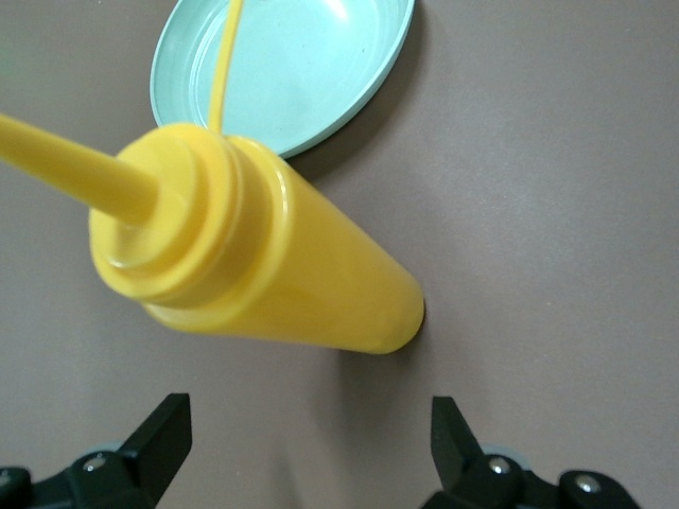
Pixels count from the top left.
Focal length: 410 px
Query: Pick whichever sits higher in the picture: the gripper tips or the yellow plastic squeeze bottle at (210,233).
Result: the yellow plastic squeeze bottle at (210,233)
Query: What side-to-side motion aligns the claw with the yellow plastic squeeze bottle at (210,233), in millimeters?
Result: left by 14 mm
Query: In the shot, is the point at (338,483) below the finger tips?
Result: yes
